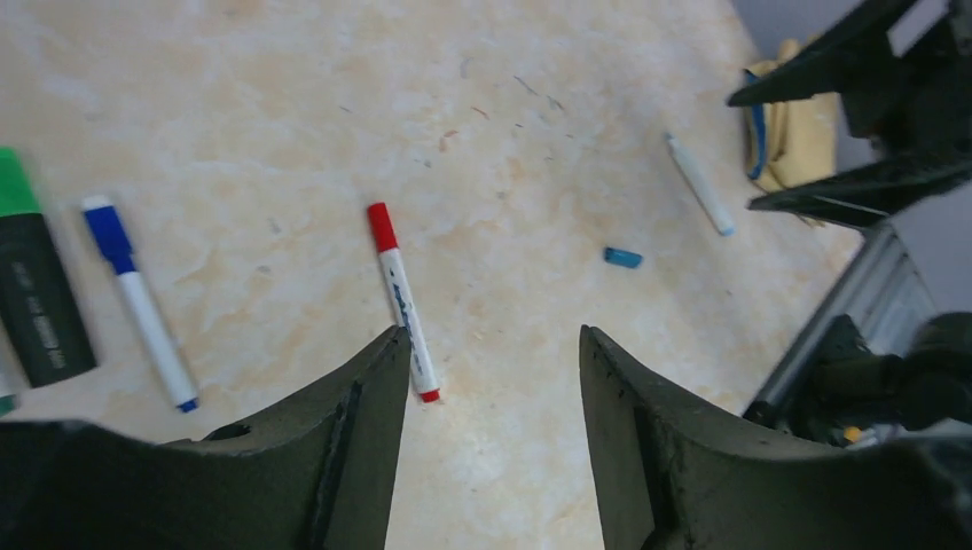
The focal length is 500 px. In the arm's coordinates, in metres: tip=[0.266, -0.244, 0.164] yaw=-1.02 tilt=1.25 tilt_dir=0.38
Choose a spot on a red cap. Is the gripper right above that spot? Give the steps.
Red cap: at (379, 220)
Where the gripper would land: (367, 389)
Offset right in the picture ~ -0.004 m
Offset up in the picture ~ 0.099 m
Picture right, in the arm's axes = (cos(yaw), sin(yaw)) = (cos(-1.02), sin(-1.02)) = (0.523, -0.852)
Picture up, in the arm's axes = (-sin(yaw), cos(yaw)) = (0.852, 0.523)
Move = offset right * picture right + offset up * picture up = -0.004 * (0.523, -0.852) + 0.099 * (0.852, 0.523) = (0.082, 0.055) m
Goal = tip + move = (0.266, -0.244) + (0.082, 0.055) = (0.348, -0.189) m
Distance to move = sqrt(0.082**2 + 0.055**2) = 0.099 m
Lined up (within 0.02 m)? 0.099 >= 0.02, so no
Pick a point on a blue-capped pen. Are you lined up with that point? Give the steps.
Blue-capped pen: at (102, 218)
Where the gripper would land: (367, 389)
Offset right in the picture ~ -0.134 m
Offset up in the picture ~ 0.068 m
Picture right, in the arm's axes = (cos(yaw), sin(yaw)) = (cos(-1.02), sin(-1.02)) = (0.523, -0.852)
Picture up, in the arm's axes = (-sin(yaw), cos(yaw)) = (0.852, 0.523)
Move = offset right * picture right + offset up * picture up = -0.134 * (0.523, -0.852) + 0.068 * (0.852, 0.523) = (-0.012, 0.150) m
Goal = tip + move = (0.266, -0.244) + (-0.012, 0.150) = (0.254, -0.094) m
Distance to move = sqrt((-0.012)**2 + 0.150**2) = 0.150 m
Lined up (within 0.02 m)? 0.150 >= 0.02, so no
